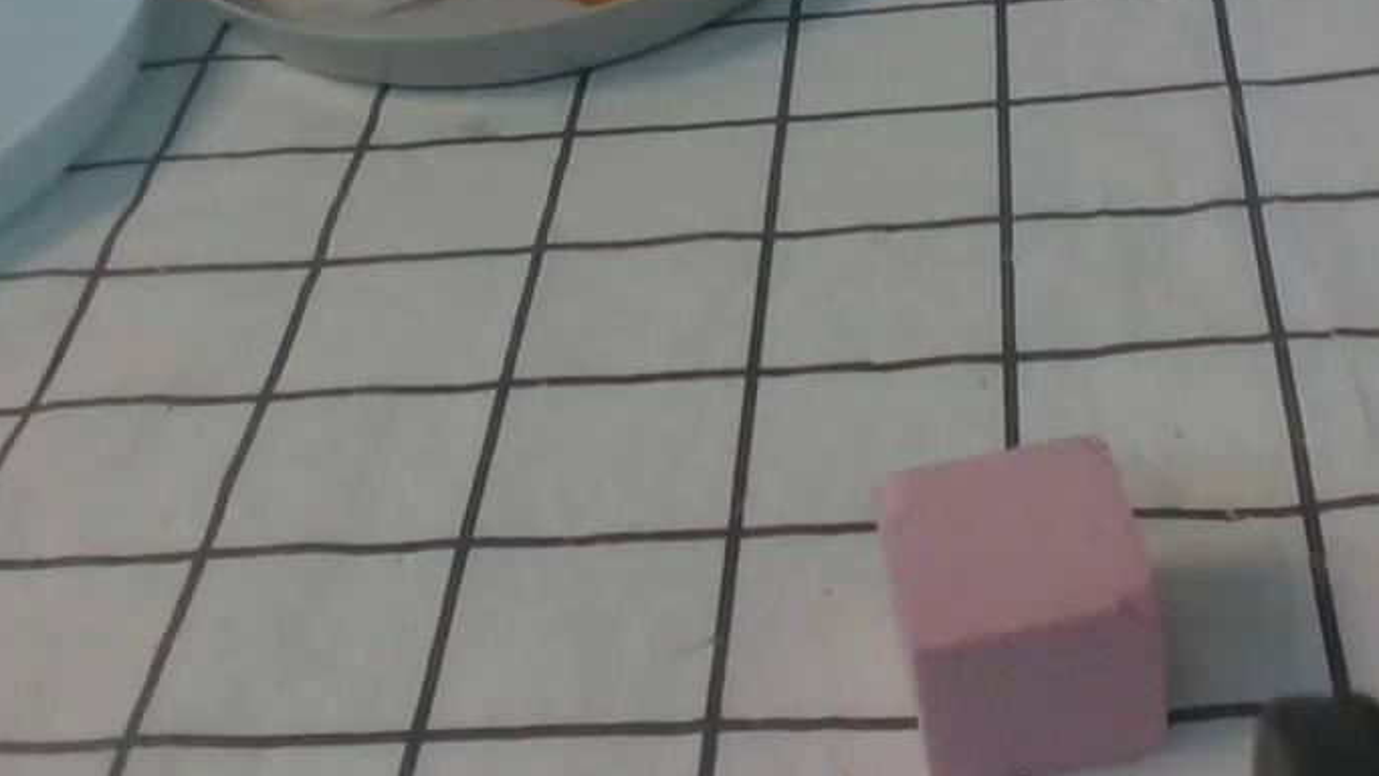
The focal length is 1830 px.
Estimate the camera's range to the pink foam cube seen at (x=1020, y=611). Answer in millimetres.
246 millimetres
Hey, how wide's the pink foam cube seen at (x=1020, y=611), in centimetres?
3.5 centimetres
